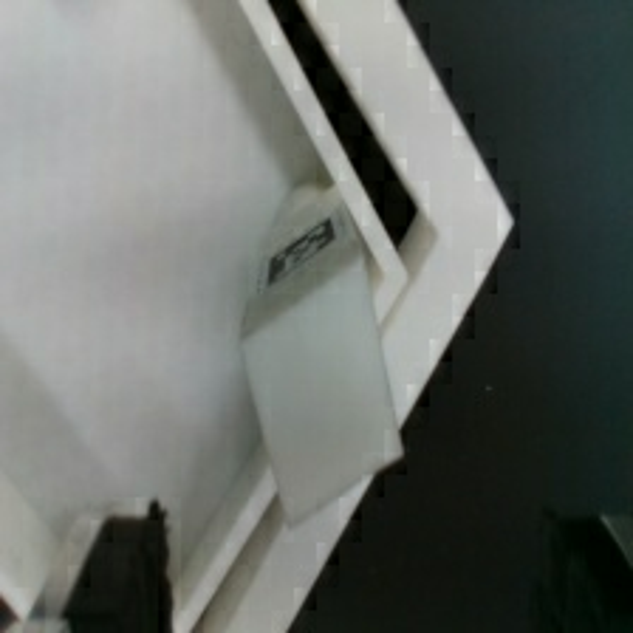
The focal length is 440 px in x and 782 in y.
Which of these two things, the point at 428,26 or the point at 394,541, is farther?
the point at 394,541

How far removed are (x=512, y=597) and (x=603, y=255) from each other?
0.102m

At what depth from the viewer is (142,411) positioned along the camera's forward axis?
19.2 cm

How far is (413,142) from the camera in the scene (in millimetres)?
155

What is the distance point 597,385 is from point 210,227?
0.590ft

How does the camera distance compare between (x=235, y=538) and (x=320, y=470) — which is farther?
(x=235, y=538)

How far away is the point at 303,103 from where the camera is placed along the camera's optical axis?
5.89 inches

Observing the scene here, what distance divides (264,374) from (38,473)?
14.8 centimetres

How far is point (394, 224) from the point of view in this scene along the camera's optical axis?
7.40 inches

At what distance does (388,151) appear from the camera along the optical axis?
6.13 inches

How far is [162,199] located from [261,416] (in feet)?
0.329

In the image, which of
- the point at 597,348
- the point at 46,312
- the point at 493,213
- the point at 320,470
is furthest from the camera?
the point at 597,348

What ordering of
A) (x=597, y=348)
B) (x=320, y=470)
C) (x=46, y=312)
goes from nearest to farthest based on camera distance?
(x=320, y=470)
(x=46, y=312)
(x=597, y=348)

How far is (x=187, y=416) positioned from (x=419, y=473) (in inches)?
4.18

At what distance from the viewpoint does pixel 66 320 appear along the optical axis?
18.4 centimetres

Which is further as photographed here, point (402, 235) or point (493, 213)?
point (402, 235)

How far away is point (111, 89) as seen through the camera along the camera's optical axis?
0.171 metres

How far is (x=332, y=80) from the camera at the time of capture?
17.5 cm

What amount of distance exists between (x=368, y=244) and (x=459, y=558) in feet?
0.368

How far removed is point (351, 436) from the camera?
10.1 cm

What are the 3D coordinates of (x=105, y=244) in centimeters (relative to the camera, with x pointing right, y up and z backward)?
(-8.6, 1.5, -18.0)

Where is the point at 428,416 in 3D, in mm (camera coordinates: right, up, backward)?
(49, -27, -204)

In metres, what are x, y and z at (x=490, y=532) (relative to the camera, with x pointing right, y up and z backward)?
(0.082, -0.060, -0.217)
